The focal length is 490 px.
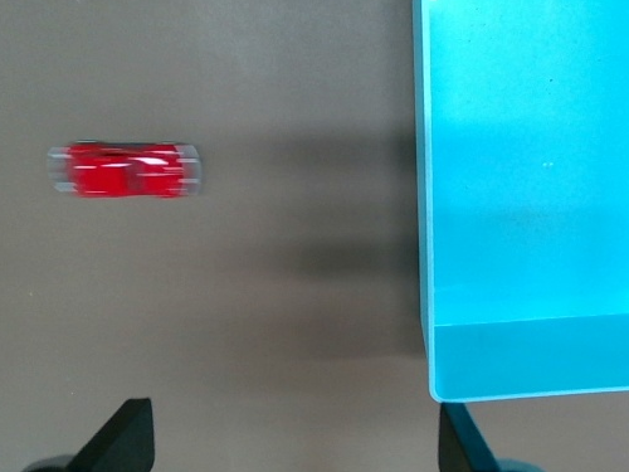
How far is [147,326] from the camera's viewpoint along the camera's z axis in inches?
18.89

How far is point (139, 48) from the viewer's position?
15.47 inches

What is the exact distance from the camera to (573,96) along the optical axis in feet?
1.272

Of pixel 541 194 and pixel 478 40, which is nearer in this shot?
pixel 478 40

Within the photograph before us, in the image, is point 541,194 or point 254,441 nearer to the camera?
point 541,194

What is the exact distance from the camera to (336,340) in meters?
0.476

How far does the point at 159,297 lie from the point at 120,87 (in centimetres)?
19.2

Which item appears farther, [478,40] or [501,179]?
[501,179]

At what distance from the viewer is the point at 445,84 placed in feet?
1.280

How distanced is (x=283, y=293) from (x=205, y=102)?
0.605ft

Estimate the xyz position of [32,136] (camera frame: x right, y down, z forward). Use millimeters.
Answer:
(-240, -85, 421)

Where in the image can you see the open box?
[430,185]

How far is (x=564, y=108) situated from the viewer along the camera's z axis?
1.285 feet

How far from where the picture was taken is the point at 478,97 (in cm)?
39.2

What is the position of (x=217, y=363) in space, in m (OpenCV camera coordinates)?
(-0.097, 0.127, 0.491)

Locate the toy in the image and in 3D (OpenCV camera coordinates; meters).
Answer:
(126, 171), at (-0.158, -0.054, 0.415)

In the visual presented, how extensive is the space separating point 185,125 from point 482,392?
1.064 feet

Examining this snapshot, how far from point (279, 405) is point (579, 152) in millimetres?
373

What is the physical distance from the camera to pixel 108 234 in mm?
449
